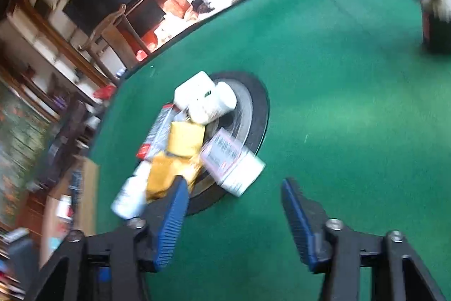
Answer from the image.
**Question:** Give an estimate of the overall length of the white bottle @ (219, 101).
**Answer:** about 2.4 inches

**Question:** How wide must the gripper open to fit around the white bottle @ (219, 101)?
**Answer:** about 1.2 inches

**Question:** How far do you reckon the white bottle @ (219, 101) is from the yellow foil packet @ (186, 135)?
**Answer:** about 2.1 inches

